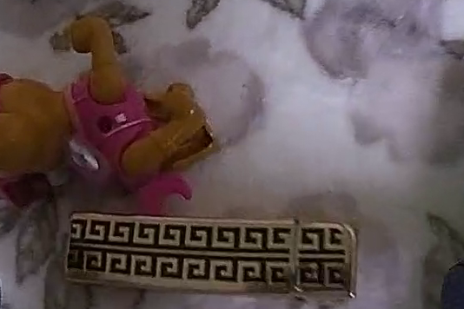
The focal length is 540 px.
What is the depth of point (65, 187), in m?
0.167
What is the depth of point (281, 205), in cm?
15.2
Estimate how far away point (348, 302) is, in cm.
13.8
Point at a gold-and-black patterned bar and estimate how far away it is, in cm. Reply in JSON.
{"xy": [164, 253], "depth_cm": 13.9}
